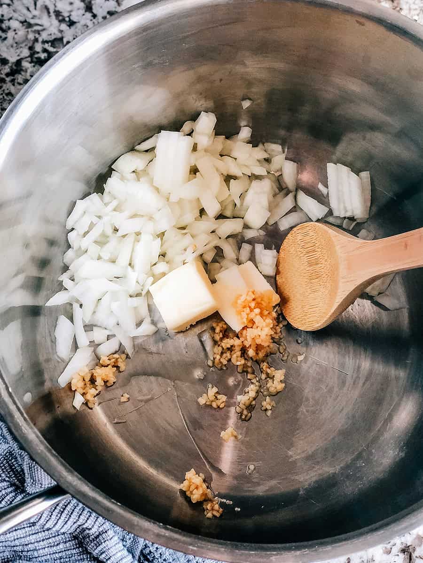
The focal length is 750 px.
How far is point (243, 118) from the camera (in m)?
0.404
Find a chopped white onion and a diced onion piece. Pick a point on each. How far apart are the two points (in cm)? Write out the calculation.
Chopped white onion: pixel (365, 194), depth ≈ 40.7 cm
Diced onion piece: pixel (172, 161), depth ≈ 38.8 cm
Gap in the image plane ≈ 10.5 cm
Depth gap = 40.7 - 38.8 = 1.9 cm
Distance = sqrt(gap in the image plane^2 + depth gap^2) = sqrt(10.5^2 + 1.9^2) = 10.7 cm
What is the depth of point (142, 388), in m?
0.392
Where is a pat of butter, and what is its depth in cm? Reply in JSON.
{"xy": [184, 296], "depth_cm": 38.1}
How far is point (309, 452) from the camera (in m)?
0.385
